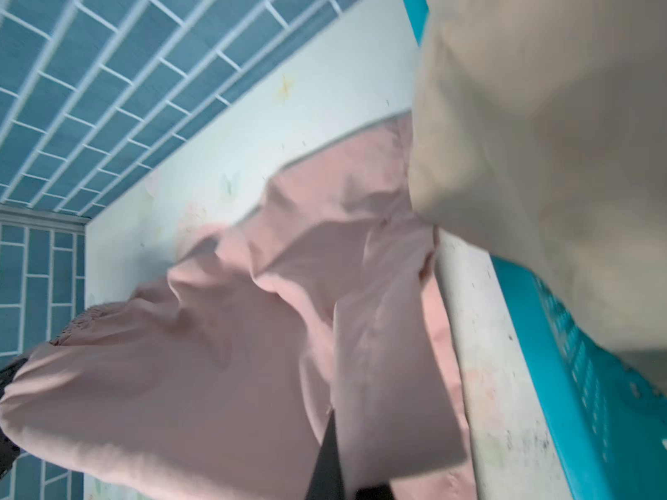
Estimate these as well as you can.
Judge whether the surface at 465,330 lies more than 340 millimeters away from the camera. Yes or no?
No.
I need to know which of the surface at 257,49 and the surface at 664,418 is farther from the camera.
surface at 257,49
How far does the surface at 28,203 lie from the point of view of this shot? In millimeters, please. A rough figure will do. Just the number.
632
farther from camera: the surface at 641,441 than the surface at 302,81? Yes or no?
No.
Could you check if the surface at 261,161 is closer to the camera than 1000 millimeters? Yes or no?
Yes.
